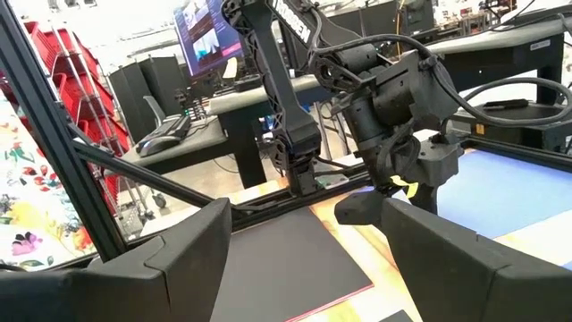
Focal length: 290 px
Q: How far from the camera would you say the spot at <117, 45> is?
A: It's roughly 408.7 centimeters from the lens.
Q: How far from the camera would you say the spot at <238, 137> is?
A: It's roughly 87.4 centimeters from the lens.
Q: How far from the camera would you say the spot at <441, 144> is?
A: It's roughly 33.9 centimeters from the lens.
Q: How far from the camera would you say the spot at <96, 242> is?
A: It's roughly 47.8 centimeters from the lens.
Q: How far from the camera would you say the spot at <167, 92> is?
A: It's roughly 413.1 centimeters from the lens.
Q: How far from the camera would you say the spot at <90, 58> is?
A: It's roughly 243.2 centimeters from the lens.
